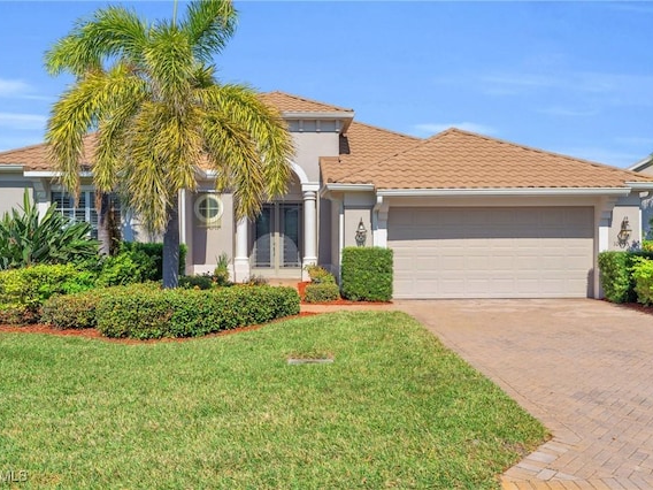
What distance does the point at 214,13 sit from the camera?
34.4 feet

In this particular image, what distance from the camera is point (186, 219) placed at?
655 inches

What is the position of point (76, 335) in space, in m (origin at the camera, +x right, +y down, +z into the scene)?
(-4.37, 1.58, 9.47)

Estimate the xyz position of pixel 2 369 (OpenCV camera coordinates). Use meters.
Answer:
(-4.22, 1.62, 7.05)

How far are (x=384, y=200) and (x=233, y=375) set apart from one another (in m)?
7.75

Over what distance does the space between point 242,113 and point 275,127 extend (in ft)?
2.26

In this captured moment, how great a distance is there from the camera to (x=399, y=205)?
1390cm

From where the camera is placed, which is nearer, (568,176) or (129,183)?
(129,183)

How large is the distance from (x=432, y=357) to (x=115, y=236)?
10.4 m

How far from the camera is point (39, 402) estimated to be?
576 cm

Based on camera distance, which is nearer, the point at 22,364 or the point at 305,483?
the point at 305,483

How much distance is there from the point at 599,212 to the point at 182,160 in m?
10.4

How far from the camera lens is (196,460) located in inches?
169

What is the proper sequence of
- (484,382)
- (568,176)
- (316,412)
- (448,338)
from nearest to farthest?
(316,412)
(484,382)
(448,338)
(568,176)

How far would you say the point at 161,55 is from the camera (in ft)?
31.4

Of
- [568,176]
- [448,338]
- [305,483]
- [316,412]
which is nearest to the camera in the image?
[305,483]

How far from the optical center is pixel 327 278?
13995 mm

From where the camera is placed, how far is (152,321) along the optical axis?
925 cm

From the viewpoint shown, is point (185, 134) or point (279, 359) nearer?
point (279, 359)

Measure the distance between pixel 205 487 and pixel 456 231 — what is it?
11268 millimetres

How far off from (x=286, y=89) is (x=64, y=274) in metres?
10.4

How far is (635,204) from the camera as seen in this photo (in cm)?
1402

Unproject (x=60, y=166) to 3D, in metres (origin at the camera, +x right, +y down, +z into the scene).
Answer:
(-4.95, -1.46, 10.07)
